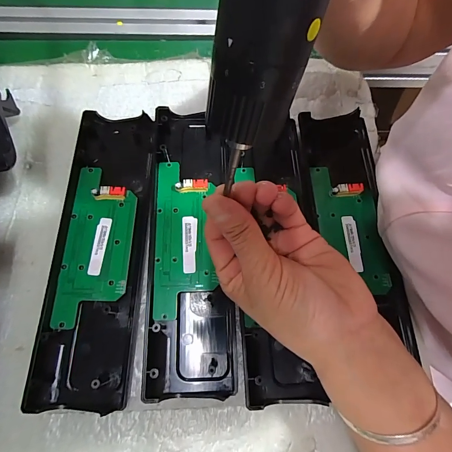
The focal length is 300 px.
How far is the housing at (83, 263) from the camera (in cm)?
25.3
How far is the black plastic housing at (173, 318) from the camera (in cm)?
25.8
